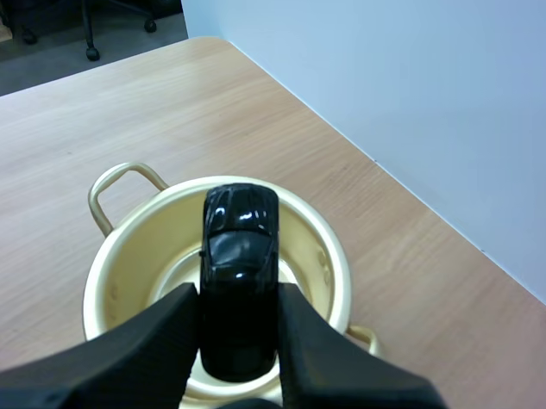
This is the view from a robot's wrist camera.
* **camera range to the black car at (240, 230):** 0.12m.
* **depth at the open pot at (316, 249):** 0.23m.
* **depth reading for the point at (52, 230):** 0.31m.
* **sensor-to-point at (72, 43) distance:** 1.85m.
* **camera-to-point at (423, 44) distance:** 0.26m.
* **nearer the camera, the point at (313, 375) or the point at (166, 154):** The point at (313, 375).
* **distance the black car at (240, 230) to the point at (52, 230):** 0.27m.
